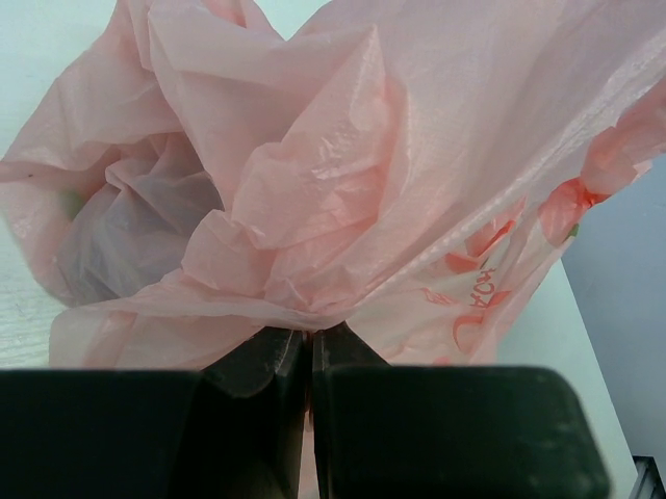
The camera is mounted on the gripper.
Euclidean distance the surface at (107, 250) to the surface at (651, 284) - 727 millimeters.
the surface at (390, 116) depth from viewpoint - 119 millimeters.
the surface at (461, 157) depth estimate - 123 millimeters.
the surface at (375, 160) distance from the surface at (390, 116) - 14 millimeters.
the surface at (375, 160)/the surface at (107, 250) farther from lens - The surface at (107, 250).
